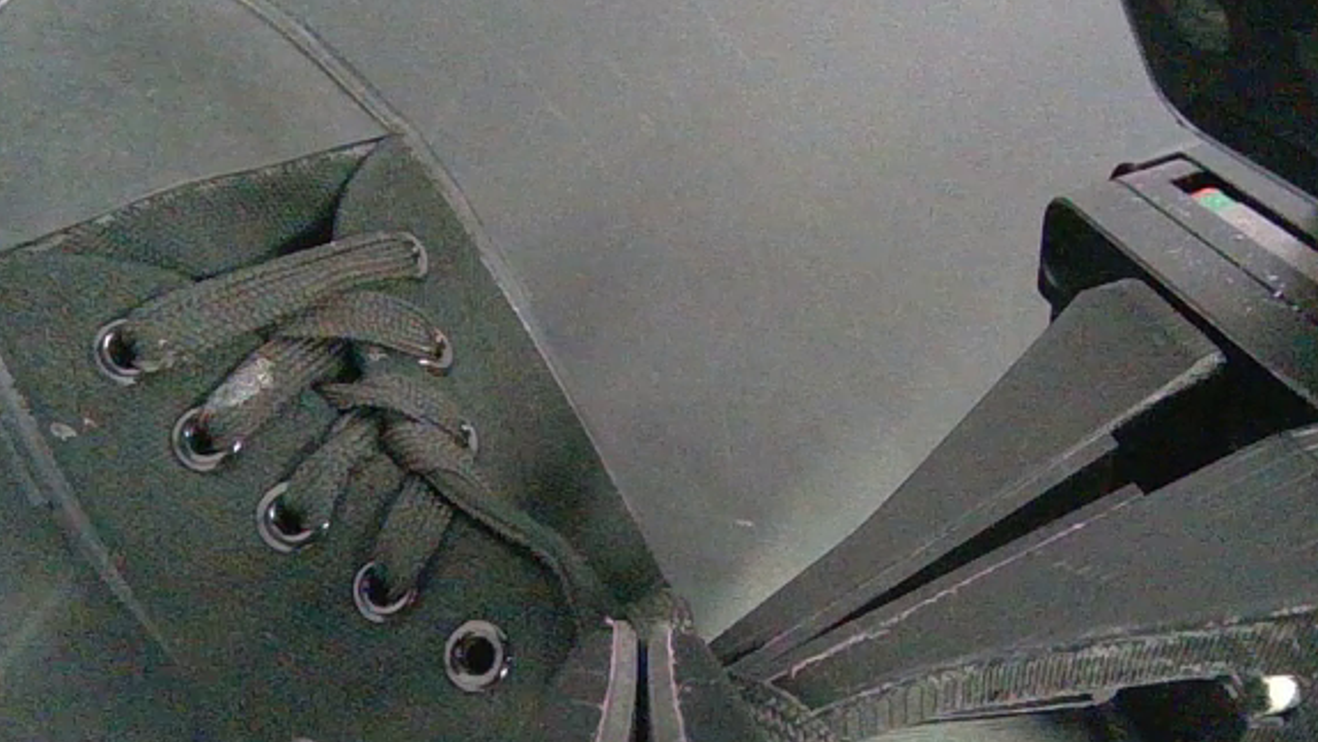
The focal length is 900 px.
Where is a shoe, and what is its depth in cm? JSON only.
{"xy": [230, 311], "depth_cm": 12.8}
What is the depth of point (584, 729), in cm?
7.0
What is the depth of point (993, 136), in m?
0.32
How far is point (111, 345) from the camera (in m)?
0.12
